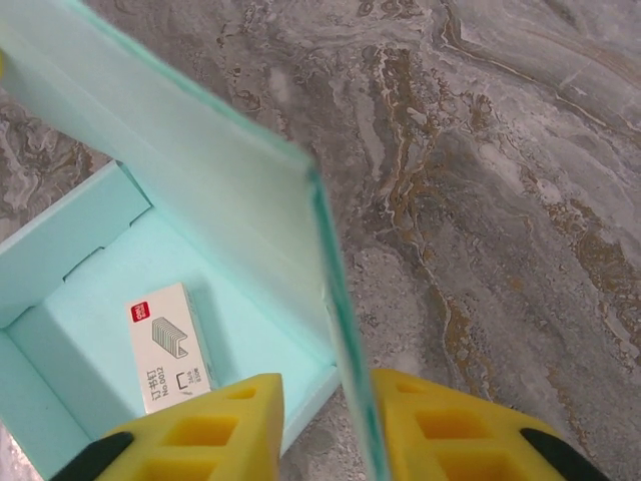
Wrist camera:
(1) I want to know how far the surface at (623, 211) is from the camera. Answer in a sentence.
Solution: The depth is 22.6 centimetres.
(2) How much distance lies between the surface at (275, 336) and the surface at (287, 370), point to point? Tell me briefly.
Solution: About 1.8 centimetres apart.
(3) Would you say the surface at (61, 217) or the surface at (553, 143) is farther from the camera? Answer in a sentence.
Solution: The surface at (553, 143) is the more distant one.
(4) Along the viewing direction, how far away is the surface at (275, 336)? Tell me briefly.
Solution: 20.0 centimetres.
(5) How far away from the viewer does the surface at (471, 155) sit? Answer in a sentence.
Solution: It's roughly 24.5 centimetres from the lens.
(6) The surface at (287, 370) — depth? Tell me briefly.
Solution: Around 19.3 centimetres.
